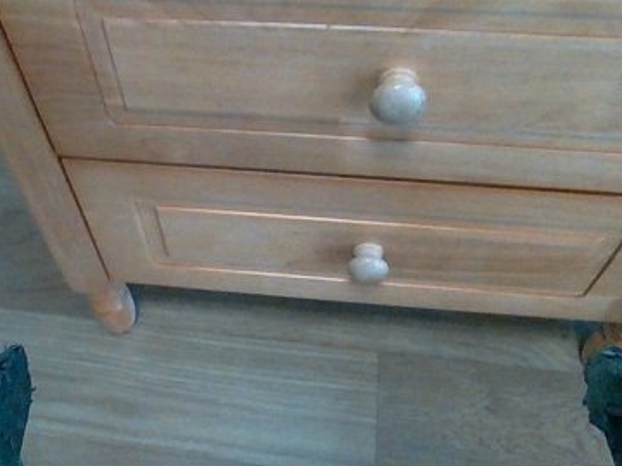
Query: distance camera pixel (x=277, y=454)
Result: 56.1 cm
Query: Is it the drawer at (x=380, y=47) or pixel (x=92, y=456) that's farther from the camera?
Result: pixel (x=92, y=456)
Query: Would you say pixel (x=204, y=21) is behind pixel (x=577, y=206), depth-wise, from the camera's view? (yes/no)
Result: no
Query: Pixel (x=285, y=21) or pixel (x=187, y=297), which one's closer?
Result: pixel (x=285, y=21)
Query: What's the distance between pixel (x=187, y=297) and the drawer at (x=380, y=47)?
Result: 39.1 cm
Query: How far back from the lens is pixel (x=254, y=233)?
Result: 45.2 cm
Query: In the actual world, pixel (x=277, y=454) is how far from pixel (x=577, y=206)?
Result: 30.8 cm
Query: Measure how far pixel (x=285, y=21) and pixel (x=254, y=233) are from each other.
Result: 17.9 cm
